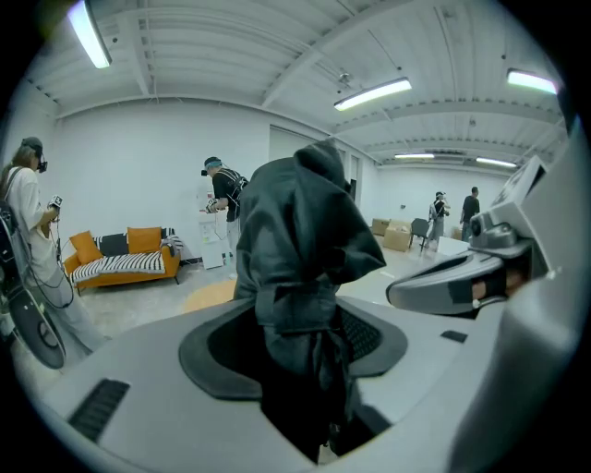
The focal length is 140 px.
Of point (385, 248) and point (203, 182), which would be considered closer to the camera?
point (203, 182)

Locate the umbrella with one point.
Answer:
[301, 240]

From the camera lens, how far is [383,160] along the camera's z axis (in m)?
4.560

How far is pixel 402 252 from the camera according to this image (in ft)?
8.765

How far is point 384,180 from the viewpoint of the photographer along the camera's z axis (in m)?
4.711

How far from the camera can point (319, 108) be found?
2119mm

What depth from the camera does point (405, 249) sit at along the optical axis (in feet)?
8.846

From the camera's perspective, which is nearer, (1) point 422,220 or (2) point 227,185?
(2) point 227,185

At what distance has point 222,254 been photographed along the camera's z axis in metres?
1.932

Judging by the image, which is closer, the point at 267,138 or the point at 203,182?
the point at 203,182

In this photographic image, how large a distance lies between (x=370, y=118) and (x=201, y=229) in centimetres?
360.7

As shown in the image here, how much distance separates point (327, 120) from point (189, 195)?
3.103 meters

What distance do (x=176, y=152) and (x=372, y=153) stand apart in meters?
4.984

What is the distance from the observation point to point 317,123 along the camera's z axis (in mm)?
2567

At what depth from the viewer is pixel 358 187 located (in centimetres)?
431.1

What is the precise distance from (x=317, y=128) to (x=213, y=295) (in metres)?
3.408

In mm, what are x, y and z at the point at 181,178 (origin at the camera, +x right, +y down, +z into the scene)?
(-1616, -769, 1600)

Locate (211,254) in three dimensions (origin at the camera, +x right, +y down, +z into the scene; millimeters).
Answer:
(-1192, 324, 1833)
